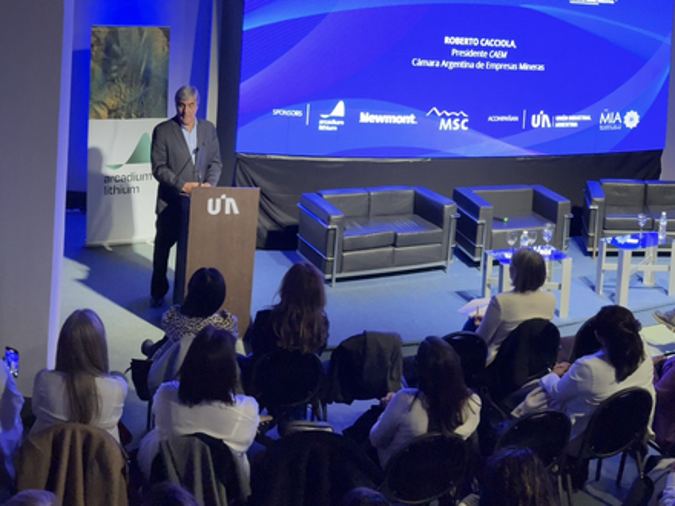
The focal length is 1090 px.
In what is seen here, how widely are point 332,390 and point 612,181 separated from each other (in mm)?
5835

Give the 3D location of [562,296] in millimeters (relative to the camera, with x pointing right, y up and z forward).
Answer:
(1681, -327, 8210)

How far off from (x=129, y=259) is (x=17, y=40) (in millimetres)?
3669

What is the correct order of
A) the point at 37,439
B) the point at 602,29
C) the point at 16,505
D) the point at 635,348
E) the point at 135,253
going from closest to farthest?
the point at 16,505, the point at 37,439, the point at 635,348, the point at 135,253, the point at 602,29

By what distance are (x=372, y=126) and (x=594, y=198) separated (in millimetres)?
2116

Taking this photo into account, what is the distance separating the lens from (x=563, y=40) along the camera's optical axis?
415 inches

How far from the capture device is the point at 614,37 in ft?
35.5

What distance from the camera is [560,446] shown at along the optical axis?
4761mm

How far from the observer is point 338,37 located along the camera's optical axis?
957cm

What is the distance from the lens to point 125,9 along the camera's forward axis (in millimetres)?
9069

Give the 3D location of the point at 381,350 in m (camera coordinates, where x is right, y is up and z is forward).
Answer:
(0.22, -0.48, 5.40)

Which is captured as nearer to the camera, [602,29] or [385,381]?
[385,381]

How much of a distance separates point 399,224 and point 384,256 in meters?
0.42

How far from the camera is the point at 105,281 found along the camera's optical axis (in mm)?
8370

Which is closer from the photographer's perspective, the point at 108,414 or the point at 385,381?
the point at 108,414

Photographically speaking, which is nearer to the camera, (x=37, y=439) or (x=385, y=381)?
(x=37, y=439)

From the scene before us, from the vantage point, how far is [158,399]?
4310 mm

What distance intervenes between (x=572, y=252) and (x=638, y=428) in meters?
5.26

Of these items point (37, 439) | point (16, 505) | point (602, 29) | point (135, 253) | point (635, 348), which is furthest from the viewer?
point (602, 29)

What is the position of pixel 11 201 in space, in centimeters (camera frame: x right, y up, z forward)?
(-168, 27, 562)

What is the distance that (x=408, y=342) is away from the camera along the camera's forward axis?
746 centimetres

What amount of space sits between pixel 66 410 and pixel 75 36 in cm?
562

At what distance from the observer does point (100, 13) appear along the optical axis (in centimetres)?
907
